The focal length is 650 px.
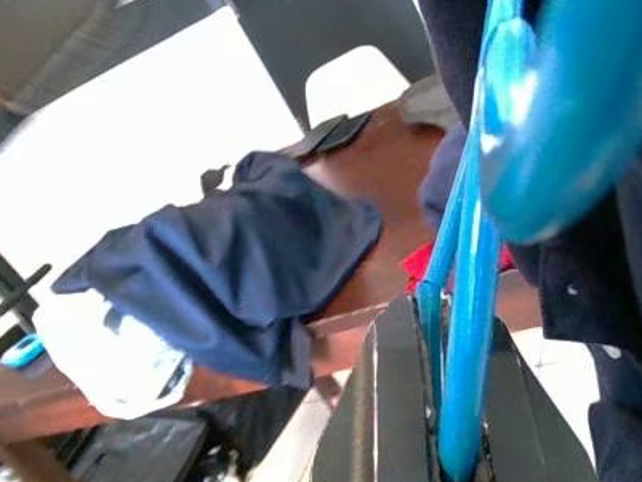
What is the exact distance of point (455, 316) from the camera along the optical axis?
0.07 metres

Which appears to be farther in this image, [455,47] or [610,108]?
[455,47]

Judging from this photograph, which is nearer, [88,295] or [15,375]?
[88,295]

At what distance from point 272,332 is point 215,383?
97 millimetres

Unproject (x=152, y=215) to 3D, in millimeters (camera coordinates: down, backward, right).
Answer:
(-24, -612, -154)

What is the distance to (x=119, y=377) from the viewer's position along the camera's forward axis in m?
0.65

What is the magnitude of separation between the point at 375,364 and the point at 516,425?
0.02 metres

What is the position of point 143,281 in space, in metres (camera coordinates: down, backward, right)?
(0.036, -0.610, -0.162)

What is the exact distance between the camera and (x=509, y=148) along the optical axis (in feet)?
0.19

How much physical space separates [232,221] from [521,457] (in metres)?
0.57

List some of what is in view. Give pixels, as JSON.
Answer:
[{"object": "blue wire", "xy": [484, 220]}]

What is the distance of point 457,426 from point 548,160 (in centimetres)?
3.0

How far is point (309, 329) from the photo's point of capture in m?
0.62

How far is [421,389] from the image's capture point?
7.7cm

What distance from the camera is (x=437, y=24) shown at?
0.389 feet

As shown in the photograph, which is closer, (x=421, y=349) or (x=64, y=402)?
(x=421, y=349)

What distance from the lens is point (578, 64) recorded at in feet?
0.18

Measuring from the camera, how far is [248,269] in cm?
60.7
